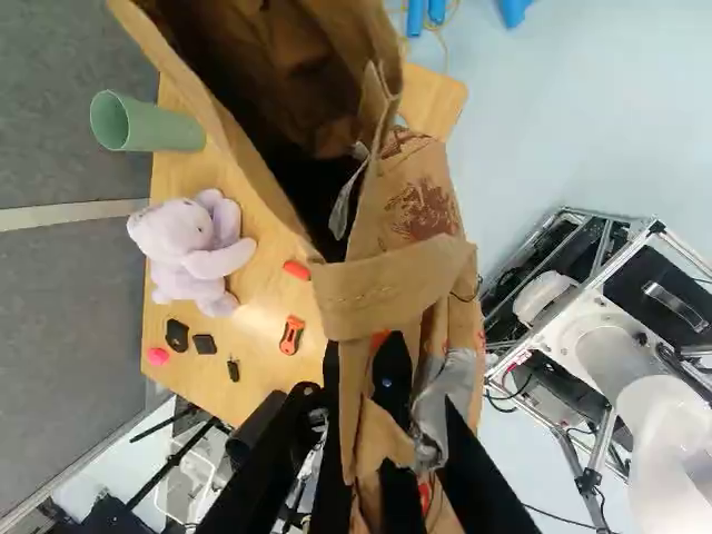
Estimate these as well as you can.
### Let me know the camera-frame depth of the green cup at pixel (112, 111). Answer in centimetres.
approximately 44.5cm

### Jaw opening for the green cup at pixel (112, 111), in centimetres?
approximately 8.3cm

